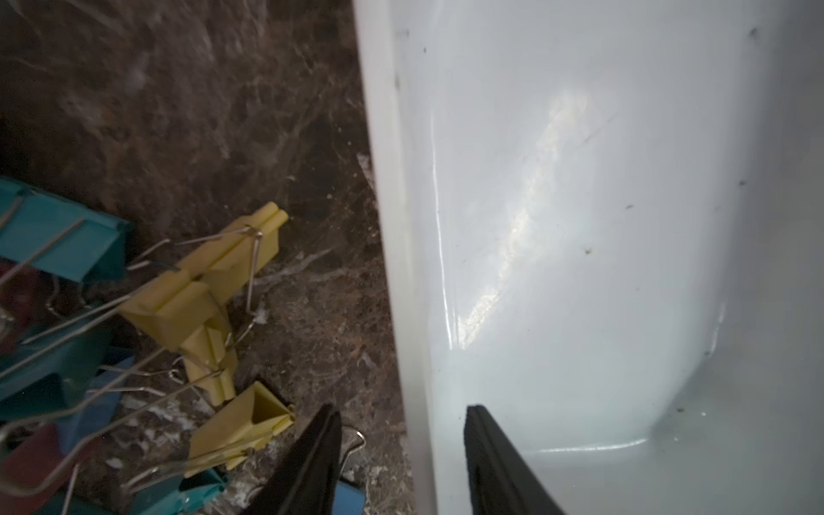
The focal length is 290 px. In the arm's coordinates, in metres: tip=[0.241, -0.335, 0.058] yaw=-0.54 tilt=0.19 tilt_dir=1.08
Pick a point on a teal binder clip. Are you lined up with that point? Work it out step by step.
Teal binder clip: pixel (70, 240)
Going straight down, the gripper lands at: (402, 420)
Error right in the picture ≈ -0.128 m
Error up in the picture ≈ 0.050 m
Picture right, in the arm's axes = (cos(yaw), sin(yaw)) = (cos(-0.54), sin(-0.54)) = (0.858, -0.514)
Picture up, in the arm's axes = (-sin(yaw), cos(yaw)) = (0.514, 0.858)
Move = error right · picture right + error up · picture up = -0.128 · (0.858, -0.514) + 0.050 · (0.514, 0.858) = (-0.084, 0.109) m
Target = tip + move = (0.241, -0.335) + (-0.084, 0.109) = (0.157, -0.226) m
Distance to move = √((-0.084)² + 0.109²) = 0.138 m
Lined up (within 0.02 m)? 0.138 ≥ 0.02, so no
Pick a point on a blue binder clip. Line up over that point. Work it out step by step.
Blue binder clip: pixel (84, 422)
Going straight down, the gripper lands at: (402, 420)
Error right in the picture ≈ -0.155 m
Error up in the picture ≈ -0.036 m
Picture right, in the arm's axes = (cos(yaw), sin(yaw)) = (cos(-0.54), sin(-0.54)) = (0.858, -0.514)
Picture up, in the arm's axes = (-sin(yaw), cos(yaw)) = (0.514, 0.858)
Move = error right · picture right + error up · picture up = -0.155 · (0.858, -0.514) + (-0.036) · (0.514, 0.858) = (-0.151, 0.049) m
Target = tip + move = (0.241, -0.335) + (-0.151, 0.049) = (0.090, -0.286) m
Distance to move = √((-0.151)² + 0.049²) = 0.159 m
Lined up before moving (within 0.02 m)? 0.159 ≥ 0.02, so no
